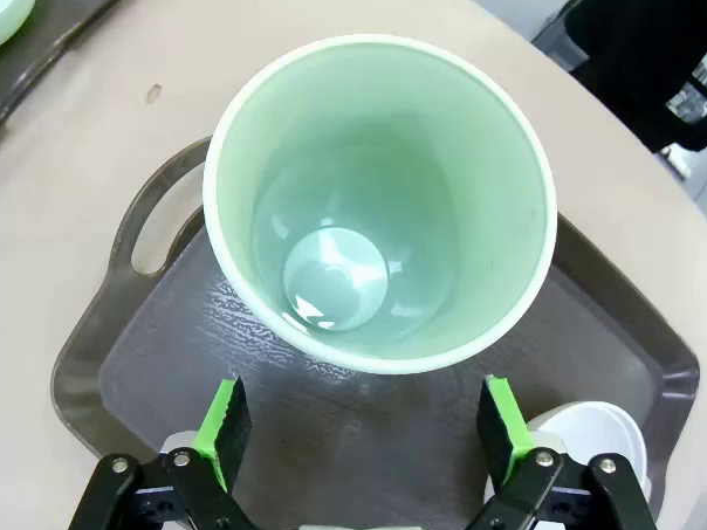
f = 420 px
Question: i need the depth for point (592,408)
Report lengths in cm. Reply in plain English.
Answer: The camera is 21.4 cm from point (592,408).

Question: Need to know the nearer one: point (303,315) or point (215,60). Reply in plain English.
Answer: The nearer one is point (303,315).

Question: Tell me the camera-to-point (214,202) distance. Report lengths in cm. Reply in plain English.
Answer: 9.1 cm from the camera.

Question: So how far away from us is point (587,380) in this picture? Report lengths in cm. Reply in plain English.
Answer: Depth: 26.3 cm.

